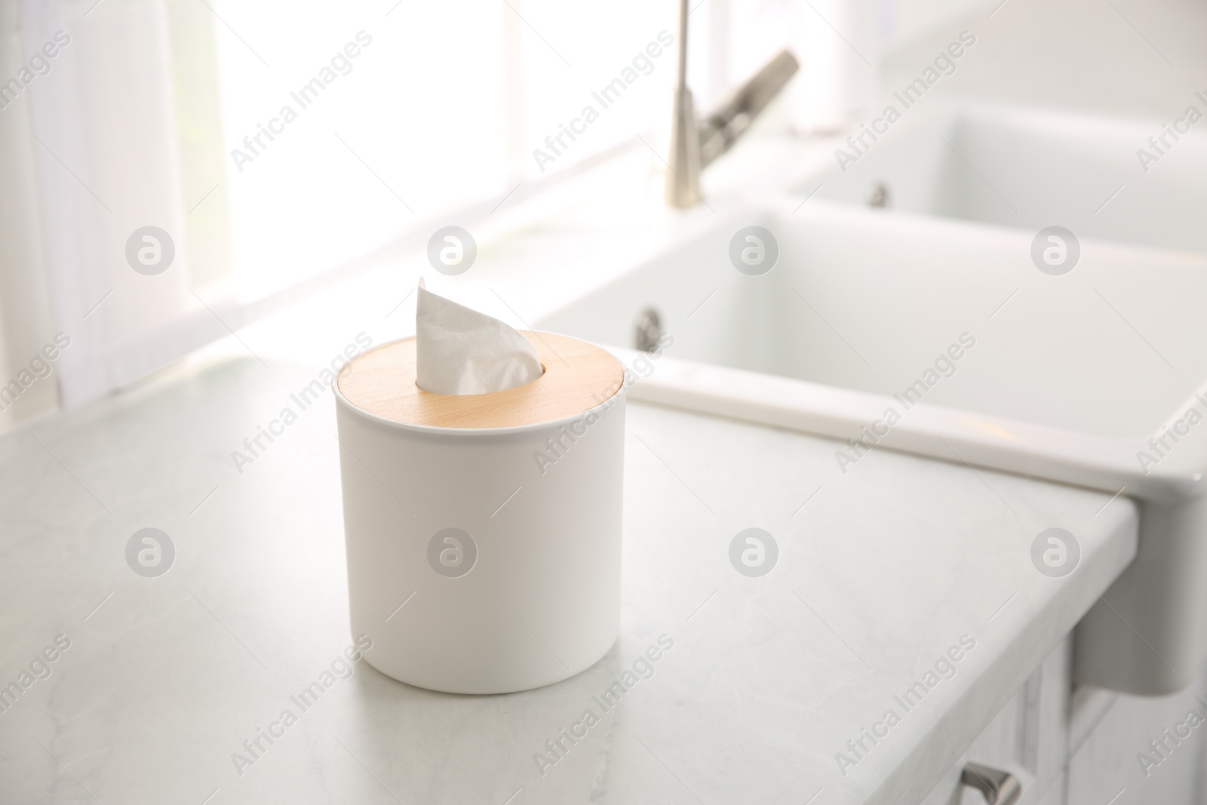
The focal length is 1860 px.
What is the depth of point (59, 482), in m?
1.015
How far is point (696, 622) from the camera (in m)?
0.873
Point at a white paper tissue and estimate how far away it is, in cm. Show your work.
Pixel: (468, 350)
Edges: (416, 327), (536, 378)
Apparent size = √((536 − 416)² + (378 − 327)²) = 130 px
True size ≈ 5.6 cm
Distance from the camera = focal length × true size ÷ apparent size = 1860 × 5.6 ÷ 130 = 80.1 cm
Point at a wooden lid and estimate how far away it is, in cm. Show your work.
Pixel: (494, 410)
Edges: (339, 392), (621, 380)
Apparent size = √((621 − 339)² + (392 − 380)²) = 282 px
True size ≈ 12.2 cm
Distance from the camera = focal length × true size ÷ apparent size = 1860 × 12.2 ÷ 282 = 80.5 cm
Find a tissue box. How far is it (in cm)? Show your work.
Pixel: (483, 519)
Edges: (480, 693), (524, 333)
Apparent size = √((524 − 480)² + (693 − 333)²) = 363 px
True size ≈ 15.4 cm
Distance from the camera = focal length × true size ÷ apparent size = 1860 × 15.4 ÷ 363 = 78.9 cm
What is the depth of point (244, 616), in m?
0.876
